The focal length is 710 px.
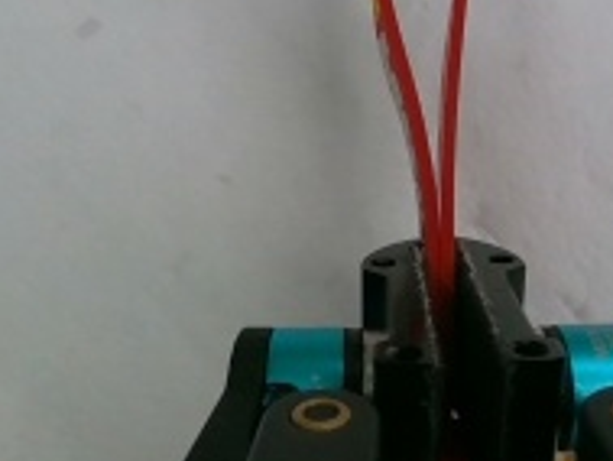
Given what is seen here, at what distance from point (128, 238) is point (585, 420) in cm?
9.3

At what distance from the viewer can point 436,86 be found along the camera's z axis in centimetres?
13.5

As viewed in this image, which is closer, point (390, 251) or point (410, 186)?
point (390, 251)

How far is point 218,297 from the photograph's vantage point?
13.1cm

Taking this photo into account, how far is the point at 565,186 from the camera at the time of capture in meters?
0.128

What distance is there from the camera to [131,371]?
13.0 centimetres

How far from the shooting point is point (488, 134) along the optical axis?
0.433ft

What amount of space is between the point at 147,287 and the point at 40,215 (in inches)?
1.01

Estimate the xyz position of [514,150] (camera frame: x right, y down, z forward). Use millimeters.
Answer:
(39, -15, 131)

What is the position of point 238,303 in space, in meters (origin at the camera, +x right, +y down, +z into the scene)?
(-0.012, 0.013, 0.131)

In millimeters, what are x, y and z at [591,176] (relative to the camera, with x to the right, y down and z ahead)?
(53, -10, 128)

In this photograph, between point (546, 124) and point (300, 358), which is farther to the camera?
point (546, 124)

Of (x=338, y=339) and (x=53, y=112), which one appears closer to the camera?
(x=338, y=339)

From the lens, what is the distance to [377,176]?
133mm

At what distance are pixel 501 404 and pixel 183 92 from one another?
0.299ft

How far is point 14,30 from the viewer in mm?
148

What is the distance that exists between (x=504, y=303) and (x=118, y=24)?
0.100 m

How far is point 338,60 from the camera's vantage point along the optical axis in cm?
13.9

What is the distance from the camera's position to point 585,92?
5.19 inches

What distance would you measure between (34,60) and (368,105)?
6.7cm

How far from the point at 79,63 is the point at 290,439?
104 mm
